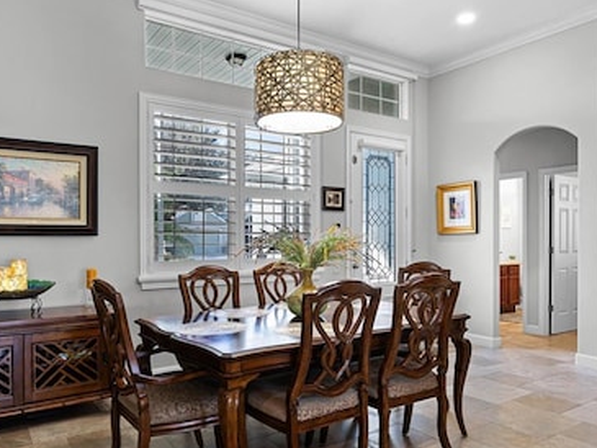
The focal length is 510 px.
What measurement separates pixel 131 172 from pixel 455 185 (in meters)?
3.64

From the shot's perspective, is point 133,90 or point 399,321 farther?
point 133,90

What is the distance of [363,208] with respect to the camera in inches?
225

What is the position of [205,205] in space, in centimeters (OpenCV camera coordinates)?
(-82, -16, 449)

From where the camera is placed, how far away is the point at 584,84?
15.8ft

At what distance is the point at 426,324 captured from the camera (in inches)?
104

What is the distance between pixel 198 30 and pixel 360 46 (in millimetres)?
1844

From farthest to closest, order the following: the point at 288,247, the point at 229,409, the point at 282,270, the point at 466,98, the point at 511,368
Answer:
the point at 466,98 → the point at 511,368 → the point at 282,270 → the point at 288,247 → the point at 229,409

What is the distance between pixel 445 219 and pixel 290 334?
402cm

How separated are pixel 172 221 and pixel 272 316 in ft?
5.36

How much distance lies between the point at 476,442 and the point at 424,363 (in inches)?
26.9

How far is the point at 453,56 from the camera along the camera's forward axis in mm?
5899

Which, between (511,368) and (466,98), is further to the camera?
(466,98)

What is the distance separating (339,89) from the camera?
117 inches

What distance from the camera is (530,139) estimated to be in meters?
6.63

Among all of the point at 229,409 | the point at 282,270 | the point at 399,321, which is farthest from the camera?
the point at 282,270

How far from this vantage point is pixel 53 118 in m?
3.80

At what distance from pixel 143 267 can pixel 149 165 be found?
833 mm

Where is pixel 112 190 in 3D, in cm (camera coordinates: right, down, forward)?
(-147, -26, 402)

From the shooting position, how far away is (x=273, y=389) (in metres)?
2.44

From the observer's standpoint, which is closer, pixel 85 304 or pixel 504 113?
pixel 85 304

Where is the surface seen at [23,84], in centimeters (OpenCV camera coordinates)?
(-198, -100, 369)

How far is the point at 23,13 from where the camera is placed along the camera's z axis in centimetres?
372
